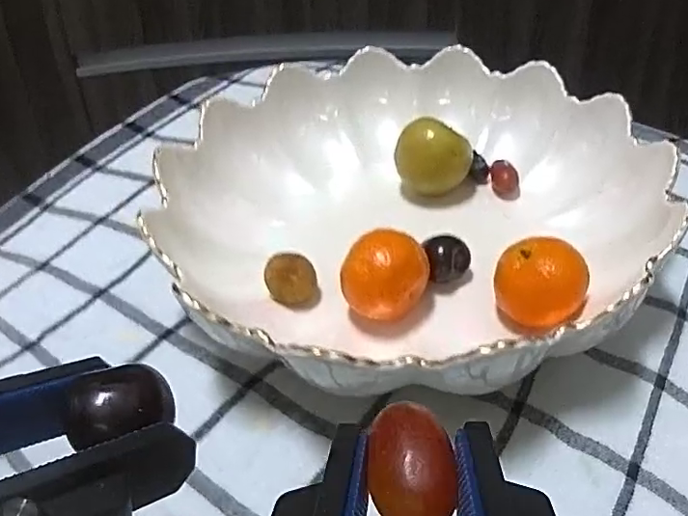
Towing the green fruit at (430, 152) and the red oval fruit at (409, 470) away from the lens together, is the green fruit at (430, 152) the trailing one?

No

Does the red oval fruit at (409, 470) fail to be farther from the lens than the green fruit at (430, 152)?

Yes

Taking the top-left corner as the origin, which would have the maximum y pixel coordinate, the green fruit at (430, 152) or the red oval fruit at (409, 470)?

The red oval fruit

